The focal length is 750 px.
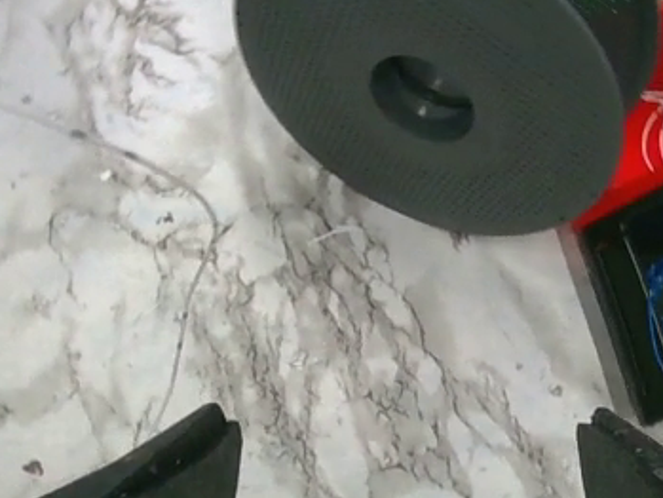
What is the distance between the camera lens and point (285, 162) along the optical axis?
472mm

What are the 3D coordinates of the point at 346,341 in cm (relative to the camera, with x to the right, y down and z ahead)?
(0.9, 5.2, 41.8)

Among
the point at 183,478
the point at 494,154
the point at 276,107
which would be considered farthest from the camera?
the point at 276,107

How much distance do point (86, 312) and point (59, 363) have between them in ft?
0.10

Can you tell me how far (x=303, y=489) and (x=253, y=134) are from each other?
22.1 centimetres

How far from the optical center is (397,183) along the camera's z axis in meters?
0.43

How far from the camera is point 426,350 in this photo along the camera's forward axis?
16.41 inches

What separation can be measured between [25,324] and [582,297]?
31.3 cm

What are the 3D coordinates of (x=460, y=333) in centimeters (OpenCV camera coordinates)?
(7.5, 4.9, 42.3)

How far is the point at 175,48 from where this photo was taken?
509 mm

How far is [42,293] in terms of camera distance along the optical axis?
0.42 meters

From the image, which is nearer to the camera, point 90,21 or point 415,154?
point 415,154

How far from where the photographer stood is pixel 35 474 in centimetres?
37.9

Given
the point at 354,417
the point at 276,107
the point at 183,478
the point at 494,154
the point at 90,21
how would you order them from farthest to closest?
the point at 90,21 → the point at 276,107 → the point at 354,417 → the point at 494,154 → the point at 183,478

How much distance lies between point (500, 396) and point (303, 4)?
225 millimetres

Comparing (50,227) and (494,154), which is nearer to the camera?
(494,154)

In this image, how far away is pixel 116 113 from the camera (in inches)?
19.04

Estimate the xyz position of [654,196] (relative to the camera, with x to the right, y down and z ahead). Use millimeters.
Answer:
(176, -29, 393)

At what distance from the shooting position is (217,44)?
513mm

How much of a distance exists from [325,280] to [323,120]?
89 millimetres

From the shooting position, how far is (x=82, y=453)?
0.39m

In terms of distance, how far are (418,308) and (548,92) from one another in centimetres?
15.5
